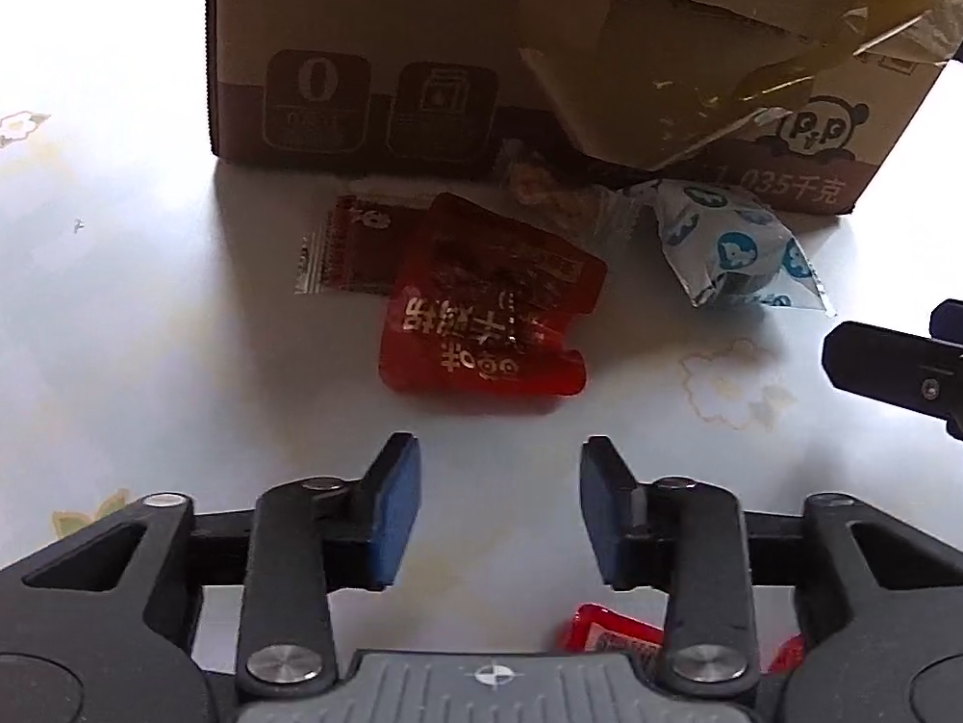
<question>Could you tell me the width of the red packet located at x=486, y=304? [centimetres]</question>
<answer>5.8</answer>
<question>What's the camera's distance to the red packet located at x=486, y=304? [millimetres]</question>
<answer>221</answer>
